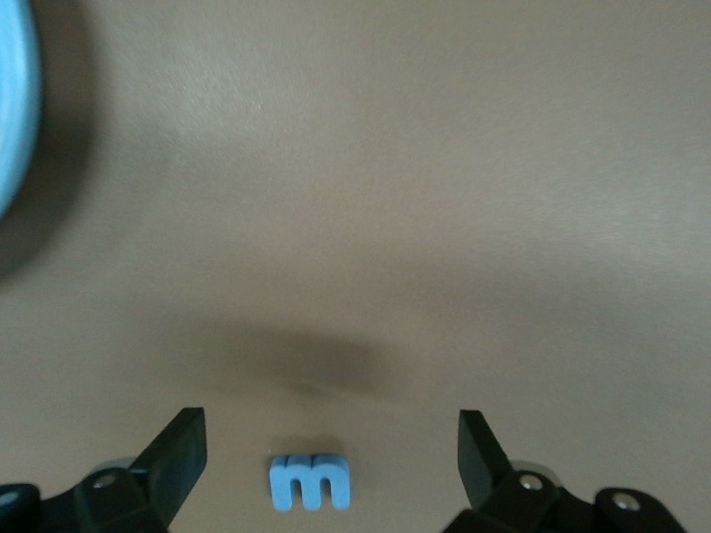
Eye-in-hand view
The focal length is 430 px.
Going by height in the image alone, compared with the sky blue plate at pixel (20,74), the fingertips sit lower.
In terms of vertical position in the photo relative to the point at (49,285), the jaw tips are further down.
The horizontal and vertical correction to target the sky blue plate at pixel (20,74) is 11 cm to the left and 13 cm up.
